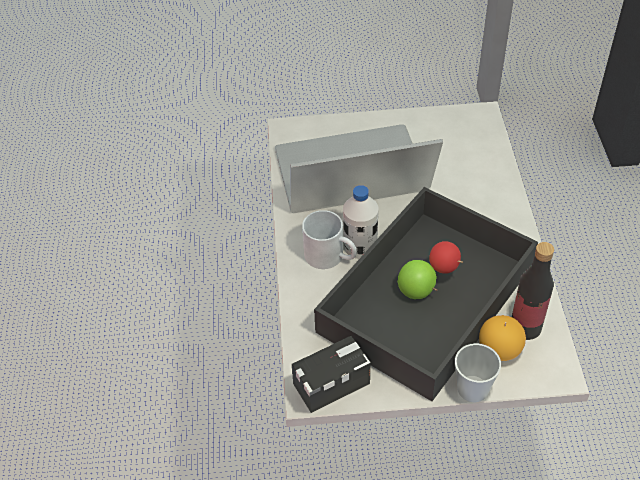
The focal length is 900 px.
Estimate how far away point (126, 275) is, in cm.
280.0
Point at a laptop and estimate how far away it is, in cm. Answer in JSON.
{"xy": [357, 168], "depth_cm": 180.1}
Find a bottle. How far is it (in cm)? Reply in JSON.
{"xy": [360, 221], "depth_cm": 174.8}
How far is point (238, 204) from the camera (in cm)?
298.2
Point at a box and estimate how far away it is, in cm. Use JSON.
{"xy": [331, 373], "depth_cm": 157.8}
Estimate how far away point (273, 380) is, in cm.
253.9
